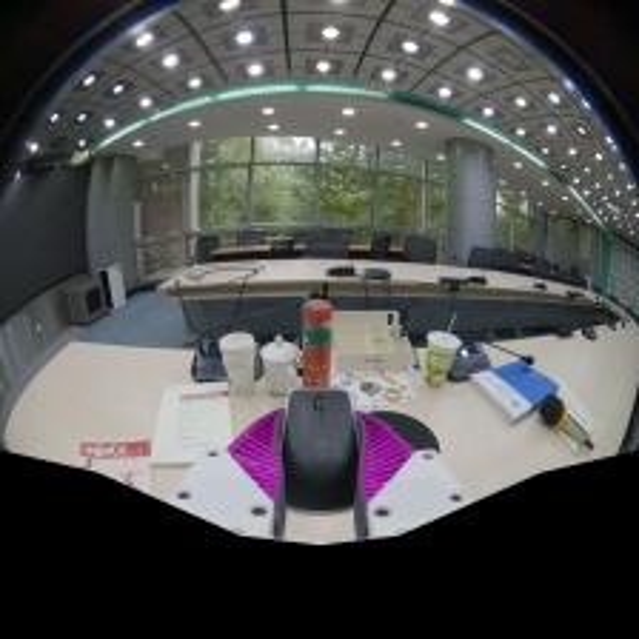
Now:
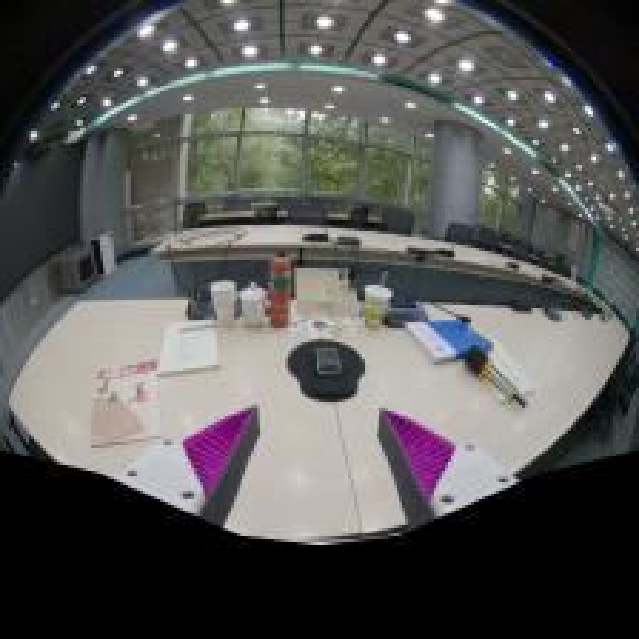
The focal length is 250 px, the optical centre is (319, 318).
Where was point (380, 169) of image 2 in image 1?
[392, 198]
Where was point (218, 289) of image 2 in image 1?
[229, 347]
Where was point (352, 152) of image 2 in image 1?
[363, 182]
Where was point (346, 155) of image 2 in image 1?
[357, 185]
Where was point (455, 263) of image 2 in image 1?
[487, 291]
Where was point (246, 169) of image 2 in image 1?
[258, 203]
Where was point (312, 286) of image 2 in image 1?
[354, 335]
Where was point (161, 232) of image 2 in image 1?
[173, 266]
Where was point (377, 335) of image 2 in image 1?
[441, 394]
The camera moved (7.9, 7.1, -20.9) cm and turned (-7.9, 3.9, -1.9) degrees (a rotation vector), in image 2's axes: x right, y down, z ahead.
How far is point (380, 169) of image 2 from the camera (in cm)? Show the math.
Same point in image 1: (392, 198)
Lens distortion: too large to triangulate
Estimated depth ~ 485.1 cm
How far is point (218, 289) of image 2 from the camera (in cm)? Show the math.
Same point in image 1: (229, 347)
Lens distortion: too large to triangulate
Estimated depth ~ 71.7 cm
